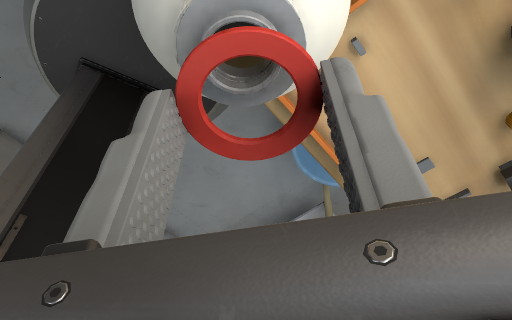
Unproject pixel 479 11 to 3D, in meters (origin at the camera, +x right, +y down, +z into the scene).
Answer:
(0.188, -0.125, 0.347)

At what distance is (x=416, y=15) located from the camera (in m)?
0.349

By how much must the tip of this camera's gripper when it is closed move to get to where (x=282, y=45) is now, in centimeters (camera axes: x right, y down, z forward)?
(1.1, -1.5, -1.6)

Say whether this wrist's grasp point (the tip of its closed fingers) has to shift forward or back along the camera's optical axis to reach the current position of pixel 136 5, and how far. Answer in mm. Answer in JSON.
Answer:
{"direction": "forward", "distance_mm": 56}

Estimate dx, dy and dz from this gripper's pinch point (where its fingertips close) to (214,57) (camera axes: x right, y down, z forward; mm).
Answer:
(-12, -12, -14)

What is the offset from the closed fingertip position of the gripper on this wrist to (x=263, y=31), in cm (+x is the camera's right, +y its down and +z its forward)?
(0.5, -1.9, -1.9)

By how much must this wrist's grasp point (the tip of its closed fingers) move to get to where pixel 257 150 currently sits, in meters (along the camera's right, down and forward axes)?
(0.003, 0.019, 0.010)

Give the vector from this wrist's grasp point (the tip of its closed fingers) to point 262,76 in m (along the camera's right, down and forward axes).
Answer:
(0.005, -0.013, 0.025)

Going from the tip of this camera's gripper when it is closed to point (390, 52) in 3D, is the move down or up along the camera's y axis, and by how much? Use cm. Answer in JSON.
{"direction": "up", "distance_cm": 7.4}

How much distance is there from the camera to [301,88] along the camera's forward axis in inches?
5.68

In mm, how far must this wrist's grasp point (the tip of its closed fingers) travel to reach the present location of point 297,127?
21

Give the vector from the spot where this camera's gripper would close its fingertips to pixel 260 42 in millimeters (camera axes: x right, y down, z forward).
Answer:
(4, -16, -17)

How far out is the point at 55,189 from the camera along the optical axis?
2.286ft

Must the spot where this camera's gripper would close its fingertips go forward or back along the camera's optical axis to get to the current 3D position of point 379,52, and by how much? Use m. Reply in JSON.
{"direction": "forward", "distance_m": 0.218}

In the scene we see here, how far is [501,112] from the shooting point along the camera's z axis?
1.340ft

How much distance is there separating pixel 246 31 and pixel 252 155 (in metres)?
0.050

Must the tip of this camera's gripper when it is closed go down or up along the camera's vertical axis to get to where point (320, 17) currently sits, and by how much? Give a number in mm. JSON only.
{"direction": "up", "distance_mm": 44}

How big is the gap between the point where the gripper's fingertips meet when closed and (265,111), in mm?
1247

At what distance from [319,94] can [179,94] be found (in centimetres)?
4.9

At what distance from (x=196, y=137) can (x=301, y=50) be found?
0.051 m
